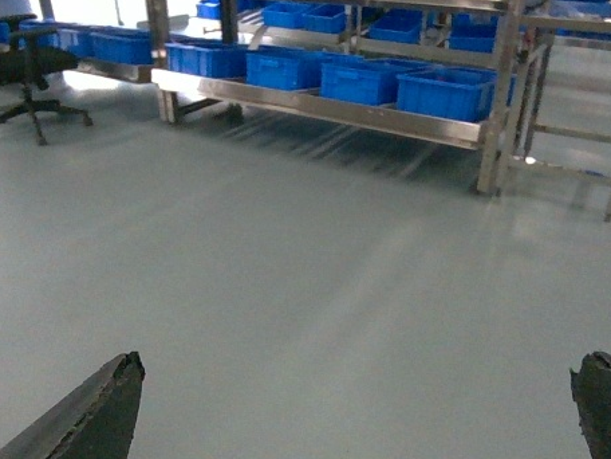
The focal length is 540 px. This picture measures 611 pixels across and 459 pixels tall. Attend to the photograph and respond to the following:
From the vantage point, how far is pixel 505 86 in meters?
2.22

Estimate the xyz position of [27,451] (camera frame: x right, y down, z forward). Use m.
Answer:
(-0.038, 0.030, 0.072)

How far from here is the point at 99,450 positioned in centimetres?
8.2

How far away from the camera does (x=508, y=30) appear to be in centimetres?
210.1

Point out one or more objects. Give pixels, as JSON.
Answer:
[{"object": "shelf", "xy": [324, 110]}]

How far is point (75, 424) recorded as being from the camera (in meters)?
0.08

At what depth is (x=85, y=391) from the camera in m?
0.09

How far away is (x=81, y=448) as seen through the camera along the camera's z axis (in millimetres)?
76

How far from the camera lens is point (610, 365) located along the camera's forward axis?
94 millimetres

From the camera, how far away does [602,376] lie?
0.09m
